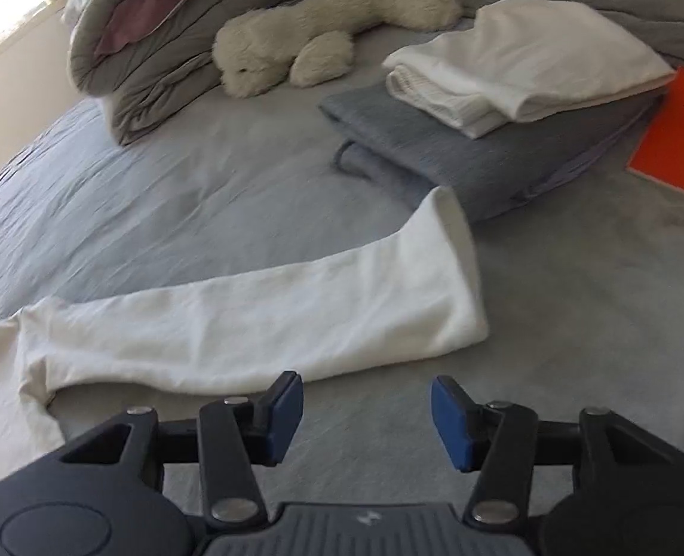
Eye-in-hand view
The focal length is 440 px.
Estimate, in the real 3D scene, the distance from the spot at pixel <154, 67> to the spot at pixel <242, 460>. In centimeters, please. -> Estimated: 69.4 centimeters.
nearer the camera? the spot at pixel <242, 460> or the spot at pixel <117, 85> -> The spot at pixel <242, 460> is closer to the camera.
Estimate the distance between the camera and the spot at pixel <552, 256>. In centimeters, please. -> Roughly 22.4 centimeters from the viewpoint.
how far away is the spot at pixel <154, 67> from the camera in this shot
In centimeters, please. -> Somewhere near 59.5 centimeters.
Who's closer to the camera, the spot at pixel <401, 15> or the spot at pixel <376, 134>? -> I'd say the spot at pixel <376, 134>.
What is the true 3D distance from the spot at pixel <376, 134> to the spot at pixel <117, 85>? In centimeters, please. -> Looks like 53.2 centimeters.
